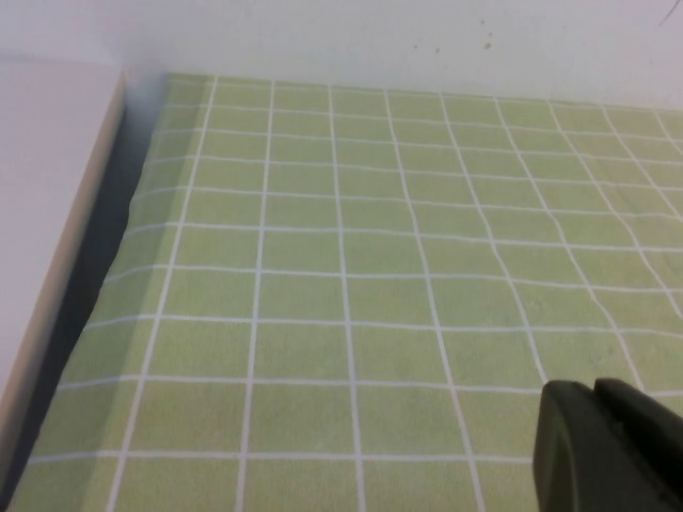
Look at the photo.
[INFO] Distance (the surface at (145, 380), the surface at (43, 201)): 16.0 cm
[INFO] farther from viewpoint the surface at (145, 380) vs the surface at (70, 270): The surface at (70, 270)
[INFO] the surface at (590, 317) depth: 35.6 cm
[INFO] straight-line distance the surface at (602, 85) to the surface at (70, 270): 49.1 cm
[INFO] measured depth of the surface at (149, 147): 45.0 cm
